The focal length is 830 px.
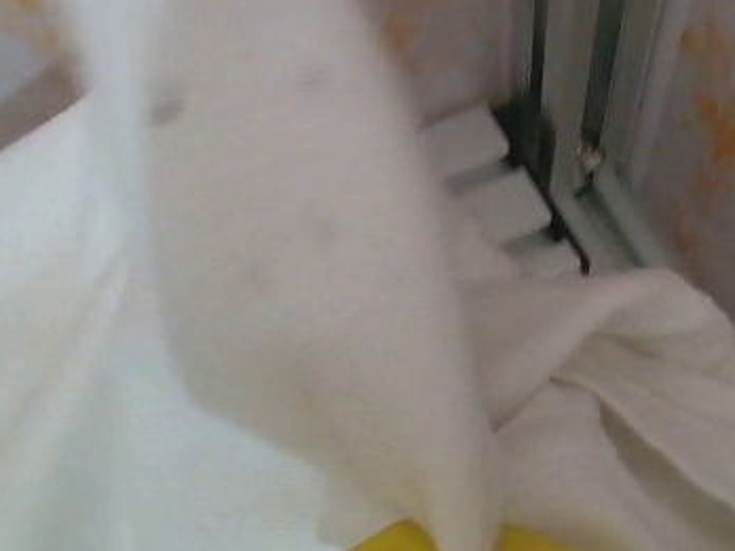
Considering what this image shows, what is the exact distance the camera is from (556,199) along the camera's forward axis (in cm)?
26.0

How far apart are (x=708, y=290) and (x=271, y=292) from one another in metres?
0.201

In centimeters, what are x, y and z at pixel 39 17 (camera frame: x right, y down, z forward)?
(-7.3, -5.8, 19.4)

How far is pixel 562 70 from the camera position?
250mm

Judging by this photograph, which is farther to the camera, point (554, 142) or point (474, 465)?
point (554, 142)

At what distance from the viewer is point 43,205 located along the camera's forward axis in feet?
0.568

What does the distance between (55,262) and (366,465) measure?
9.8cm

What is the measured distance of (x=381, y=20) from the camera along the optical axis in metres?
0.232

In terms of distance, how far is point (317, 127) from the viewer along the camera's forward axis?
0.336 feet

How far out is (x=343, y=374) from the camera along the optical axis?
9.9cm

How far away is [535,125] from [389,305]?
7.34 inches

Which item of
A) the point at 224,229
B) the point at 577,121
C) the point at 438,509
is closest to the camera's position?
the point at 438,509

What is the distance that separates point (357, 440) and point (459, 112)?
19.3 centimetres

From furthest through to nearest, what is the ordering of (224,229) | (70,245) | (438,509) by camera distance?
(70,245) > (224,229) > (438,509)

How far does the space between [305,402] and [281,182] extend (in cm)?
2.7

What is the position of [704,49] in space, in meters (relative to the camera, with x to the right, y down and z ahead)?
(0.094, -0.063, 0.219)

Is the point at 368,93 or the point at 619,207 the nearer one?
the point at 368,93

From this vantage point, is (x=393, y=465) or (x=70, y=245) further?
(x=70, y=245)

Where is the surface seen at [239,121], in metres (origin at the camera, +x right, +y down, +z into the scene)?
(-0.016, -0.020, 0.107)

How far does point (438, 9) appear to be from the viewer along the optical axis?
23.6 cm

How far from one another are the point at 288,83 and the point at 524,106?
0.588 ft

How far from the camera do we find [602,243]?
25.6 centimetres

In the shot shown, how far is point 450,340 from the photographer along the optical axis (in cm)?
9.1
